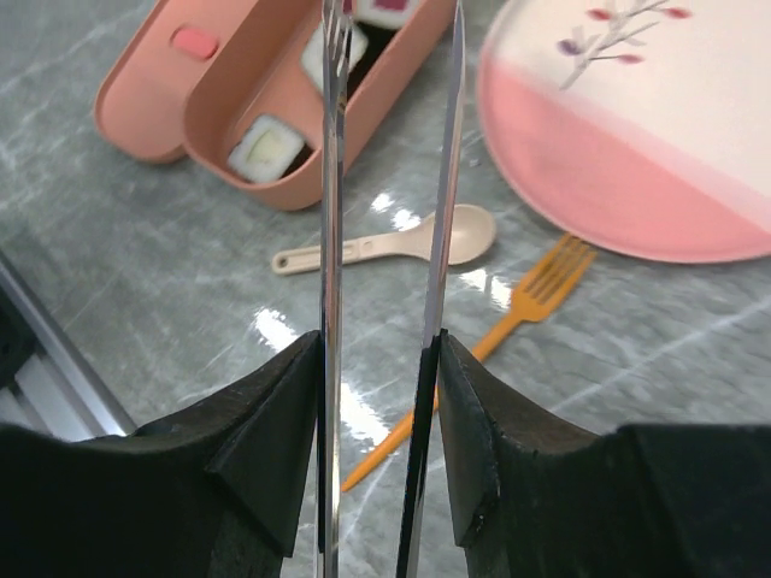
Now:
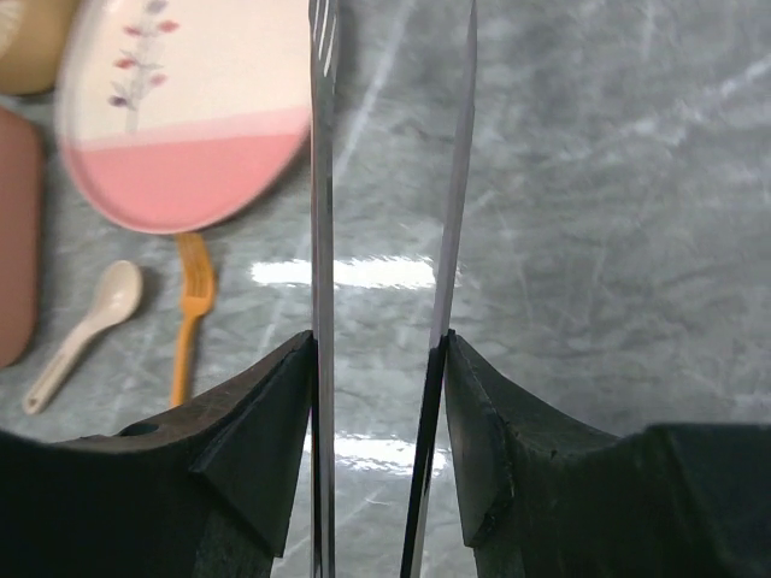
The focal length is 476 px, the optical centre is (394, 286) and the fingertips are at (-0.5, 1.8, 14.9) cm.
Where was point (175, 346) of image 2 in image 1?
[479, 329]
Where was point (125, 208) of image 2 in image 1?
[512, 157]
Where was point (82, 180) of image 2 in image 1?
[484, 96]
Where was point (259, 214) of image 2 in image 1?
[652, 272]
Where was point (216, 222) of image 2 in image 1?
[606, 249]
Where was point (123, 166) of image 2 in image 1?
[533, 115]
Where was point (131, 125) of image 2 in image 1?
[566, 82]
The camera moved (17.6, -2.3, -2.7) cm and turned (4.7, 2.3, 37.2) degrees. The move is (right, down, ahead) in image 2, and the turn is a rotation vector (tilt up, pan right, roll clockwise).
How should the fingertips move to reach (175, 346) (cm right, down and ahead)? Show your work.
In image 1: (479, 329)
Lens distortion: small
With the camera's turn undone = (479, 329) rotated by (-4.7, -2.3, -37.2) degrees = (482, 311)
Parallax in x = 482 - 175 = 307 px
Pixels from centre = 482 - 394 = 88 px
Depth = (focal length * move right - pixels from centre * move ahead) / parallax = (476 * 17.6 - 88 * (-2.7)) / 307 = (8377.6 - (-237.6)) / 307 = 8615.2 / 307 = 28.1 cm
Right of the camera = (x - centre x) * depth / focal length = (175 - 394) * 28.1 / 476 = -12.9 cm
Down from the camera = (y - centre y) * depth / focal length = (346 - 286) * 28.1 / 476 = 3.5 cm
From the fingertips = (right, down, depth) - fingertips = (-12.9, 3.5, 28.1) - (-0.5, 1.8, 14.9) = (-12.4, 1.7, 13.2) cm
Between the fingers? no
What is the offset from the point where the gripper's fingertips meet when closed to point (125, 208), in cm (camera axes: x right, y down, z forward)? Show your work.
In image 1: (512, 157)
Lens distortion: small
With the camera's turn undone = (512, 157) rotated by (-4.7, -2.3, -37.2) degrees = (404, 159)
Parallax in x = 404 - 125 = 279 px
Pixels from centre = 404 - 394 = 10 px
Depth = (focal length * move right - pixels from centre * move ahead) / parallax = (476 * 17.6 - 10 * (-2.7)) / 279 = (8377.6 - (-27)) / 279 = 8404.6 / 279 = 30.1 cm
Right of the camera ≈ -17.2 cm
Down from the camera ≈ -4.9 cm
From the fingertips = (right, down, depth) - fingertips = (-17.2, -4.9, 30.1) - (-0.5, 1.8, 14.9) = (-16.7, -6.7, 15.2) cm
Between the fingers? no
